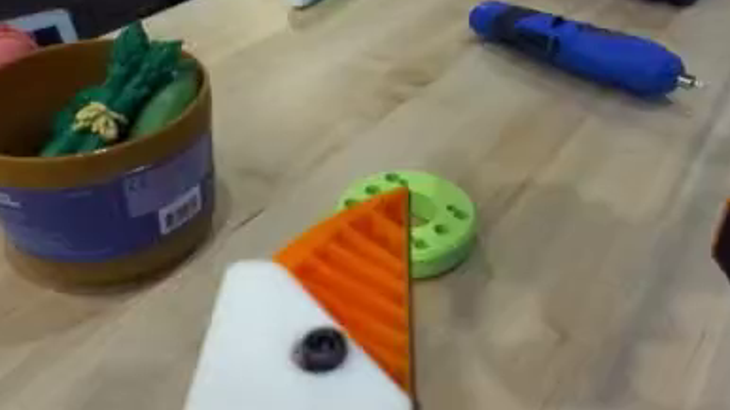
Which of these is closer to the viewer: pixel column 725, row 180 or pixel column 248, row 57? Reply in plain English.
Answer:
Pixel column 725, row 180 is closest.
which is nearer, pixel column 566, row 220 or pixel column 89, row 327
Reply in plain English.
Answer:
Pixel column 89, row 327 is nearer the lens.
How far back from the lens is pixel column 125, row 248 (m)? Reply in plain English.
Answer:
0.386 m, roughly.
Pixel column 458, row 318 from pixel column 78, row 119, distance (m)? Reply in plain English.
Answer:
Approximately 0.230 m.
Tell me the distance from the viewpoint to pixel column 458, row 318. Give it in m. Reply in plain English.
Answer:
Roughly 0.384 m.
